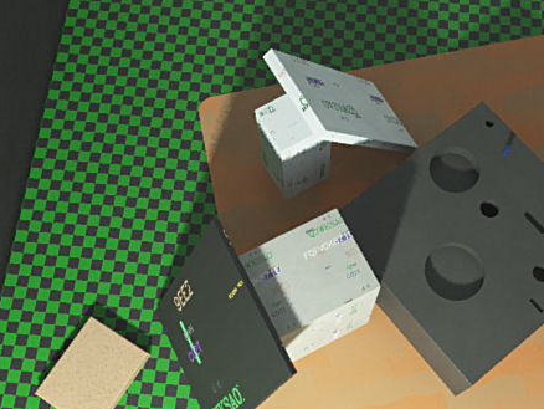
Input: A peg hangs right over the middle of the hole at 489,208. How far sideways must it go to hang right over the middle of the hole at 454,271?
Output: ~6.8cm.
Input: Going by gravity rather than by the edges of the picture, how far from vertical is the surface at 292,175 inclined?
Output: ~0 deg.
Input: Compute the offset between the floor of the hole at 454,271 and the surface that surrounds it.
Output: ~1.0cm.
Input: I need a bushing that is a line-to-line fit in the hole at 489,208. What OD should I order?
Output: ~1.7cm.
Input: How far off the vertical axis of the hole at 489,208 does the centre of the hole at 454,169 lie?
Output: ~4.8cm.
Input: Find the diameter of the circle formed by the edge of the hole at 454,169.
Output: ~4.6cm.
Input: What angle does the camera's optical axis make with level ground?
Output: ~68 deg.
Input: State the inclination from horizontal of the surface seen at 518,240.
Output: ~0 deg.
